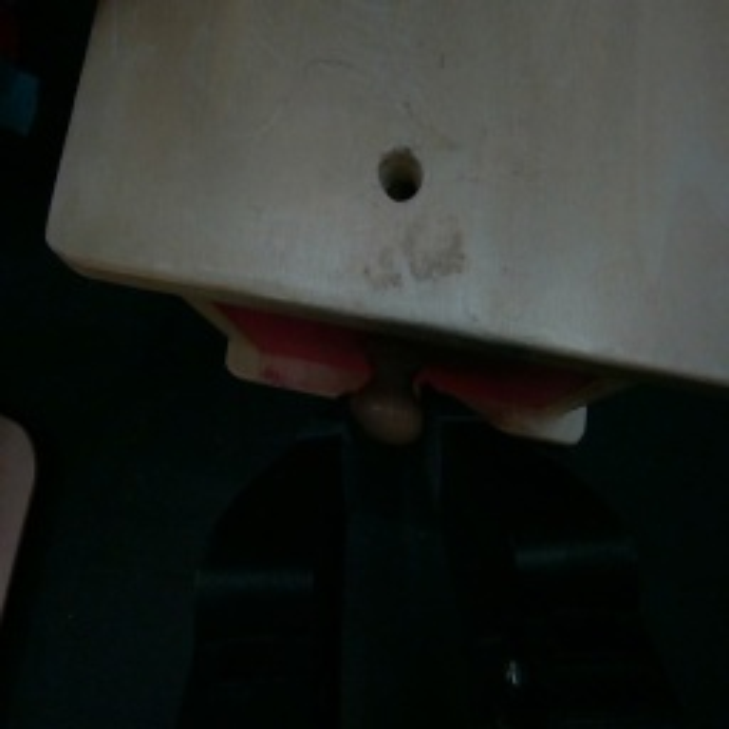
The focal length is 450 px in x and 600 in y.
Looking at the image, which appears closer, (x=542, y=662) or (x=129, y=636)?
(x=542, y=662)

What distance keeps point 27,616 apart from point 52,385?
78 mm

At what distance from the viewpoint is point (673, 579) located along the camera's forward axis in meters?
0.179

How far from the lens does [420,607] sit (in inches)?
7.17

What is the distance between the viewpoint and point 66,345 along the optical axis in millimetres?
215

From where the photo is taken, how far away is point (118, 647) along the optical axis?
0.192 meters

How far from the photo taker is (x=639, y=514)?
18.3 cm

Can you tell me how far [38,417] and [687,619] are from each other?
0.957 ft

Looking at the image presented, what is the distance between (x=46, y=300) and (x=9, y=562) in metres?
0.092

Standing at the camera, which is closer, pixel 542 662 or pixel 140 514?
pixel 542 662

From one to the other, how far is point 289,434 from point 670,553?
0.163 metres

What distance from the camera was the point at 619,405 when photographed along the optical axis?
19.1 centimetres

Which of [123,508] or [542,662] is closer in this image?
[542,662]

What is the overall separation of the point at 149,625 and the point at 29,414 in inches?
3.78

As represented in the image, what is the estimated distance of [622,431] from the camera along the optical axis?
0.619ft

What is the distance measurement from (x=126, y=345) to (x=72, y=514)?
0.062m

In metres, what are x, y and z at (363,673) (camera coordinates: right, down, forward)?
(-0.002, 0.096, 0.182)

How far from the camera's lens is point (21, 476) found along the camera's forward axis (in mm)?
196

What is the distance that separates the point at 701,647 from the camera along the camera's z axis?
0.174m

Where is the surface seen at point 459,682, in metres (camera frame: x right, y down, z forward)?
(0.037, 0.095, 0.176)

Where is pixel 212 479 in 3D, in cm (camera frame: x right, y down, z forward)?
(-6.9, 4.0, 20.0)
